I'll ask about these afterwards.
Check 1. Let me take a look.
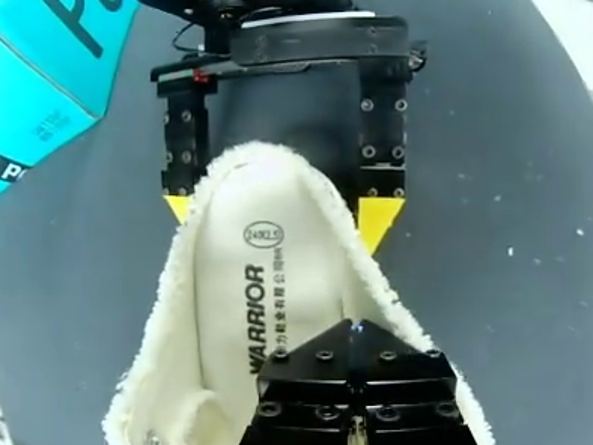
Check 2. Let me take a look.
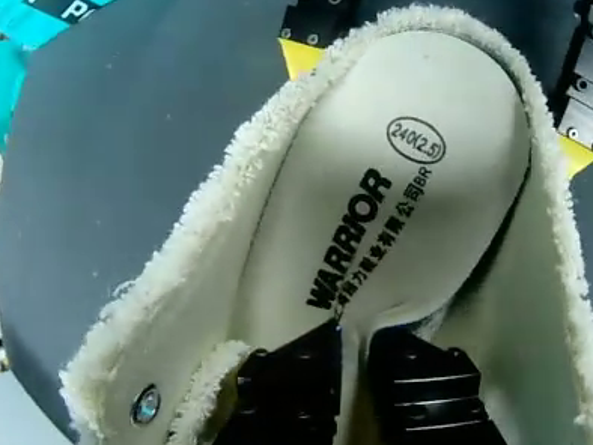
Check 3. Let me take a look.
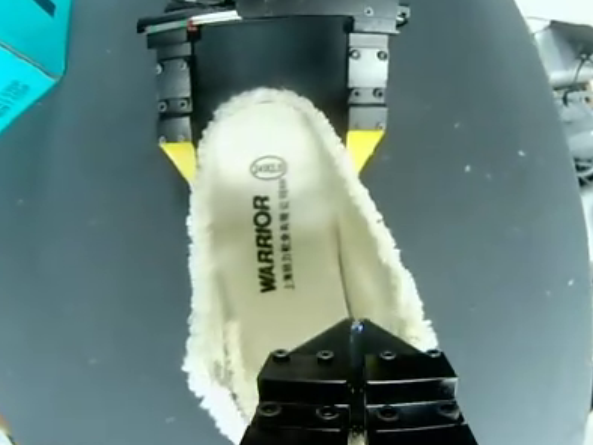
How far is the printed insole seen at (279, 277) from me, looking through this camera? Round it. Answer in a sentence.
The printed insole seen at (279, 277) sits 0.16 m from the camera.

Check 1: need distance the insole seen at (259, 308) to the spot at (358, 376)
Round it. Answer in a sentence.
In the real scene, the insole seen at (259, 308) and the spot at (358, 376) are separated by 0.07 m, point to point.

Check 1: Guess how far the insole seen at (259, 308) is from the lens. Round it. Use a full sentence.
The distance between the camera and the insole seen at (259, 308) comes out to 0.14 m.

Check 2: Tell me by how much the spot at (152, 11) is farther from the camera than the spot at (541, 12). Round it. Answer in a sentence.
Relative to the camera, the spot at (152, 11) is deeper than the spot at (541, 12) by 0.08 m.

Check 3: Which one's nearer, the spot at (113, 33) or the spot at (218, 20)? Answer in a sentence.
Between the spot at (218, 20) and the spot at (113, 33), the nearer to the camera turns out to be the spot at (218, 20).

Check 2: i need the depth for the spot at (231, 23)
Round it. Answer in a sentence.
The distance from the camera to the spot at (231, 23) is 0.15 m.

